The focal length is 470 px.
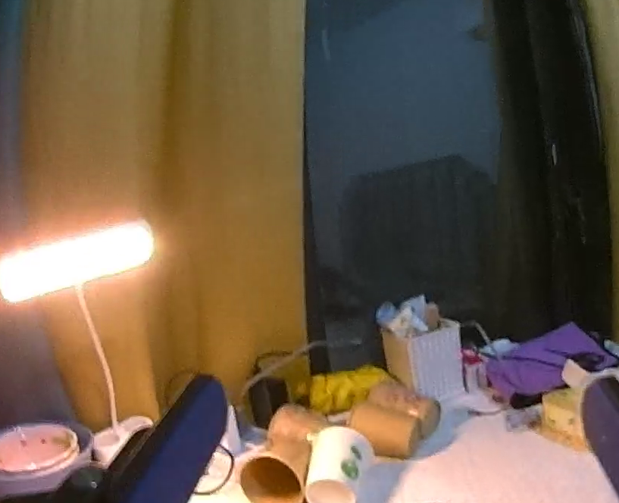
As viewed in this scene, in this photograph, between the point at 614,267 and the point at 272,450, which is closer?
the point at 272,450

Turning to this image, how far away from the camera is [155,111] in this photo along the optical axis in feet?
1.85

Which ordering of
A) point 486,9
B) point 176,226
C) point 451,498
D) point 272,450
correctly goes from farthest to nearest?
point 486,9, point 176,226, point 272,450, point 451,498

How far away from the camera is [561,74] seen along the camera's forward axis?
1.09 m

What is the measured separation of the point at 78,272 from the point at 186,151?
0.799 ft

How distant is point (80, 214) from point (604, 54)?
1.25 m

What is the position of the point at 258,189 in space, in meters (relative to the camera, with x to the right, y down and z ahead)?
(-0.067, -0.079, 0.600)

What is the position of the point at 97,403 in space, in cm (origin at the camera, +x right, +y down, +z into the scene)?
(-27.2, 18.3, 51.5)

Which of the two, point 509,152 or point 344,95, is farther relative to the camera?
point 509,152

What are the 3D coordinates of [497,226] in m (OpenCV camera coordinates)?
(0.507, -0.069, 1.186)

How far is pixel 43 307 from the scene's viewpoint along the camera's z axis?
0.48 m

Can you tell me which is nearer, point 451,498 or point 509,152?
point 451,498

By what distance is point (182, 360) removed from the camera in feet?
1.96

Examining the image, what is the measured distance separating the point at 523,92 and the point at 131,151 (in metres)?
1.09

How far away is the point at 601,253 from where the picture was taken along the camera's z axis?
1070 mm

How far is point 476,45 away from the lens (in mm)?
1136

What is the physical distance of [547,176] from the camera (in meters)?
1.13

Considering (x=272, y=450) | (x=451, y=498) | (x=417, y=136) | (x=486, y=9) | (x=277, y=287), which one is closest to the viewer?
(x=451, y=498)

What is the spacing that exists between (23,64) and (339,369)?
0.67 metres

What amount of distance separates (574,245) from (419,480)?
0.92 m

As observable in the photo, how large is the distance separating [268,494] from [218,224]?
13.02 inches

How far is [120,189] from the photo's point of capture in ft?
1.67

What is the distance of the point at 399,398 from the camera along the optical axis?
58.3 cm
